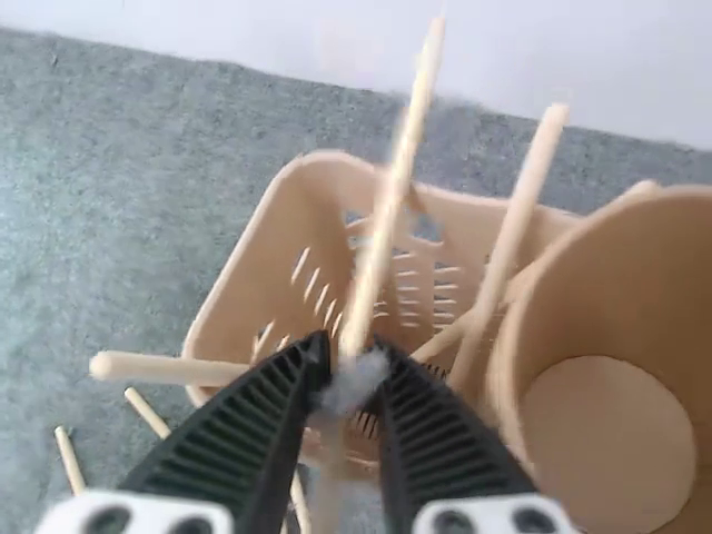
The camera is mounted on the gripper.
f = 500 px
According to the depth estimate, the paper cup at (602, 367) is sixteen centimetres from the camera.
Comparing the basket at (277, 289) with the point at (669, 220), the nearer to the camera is the point at (669, 220).
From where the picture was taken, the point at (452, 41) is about twenty-nine centimetres away.
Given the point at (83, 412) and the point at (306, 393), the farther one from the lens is the point at (83, 412).
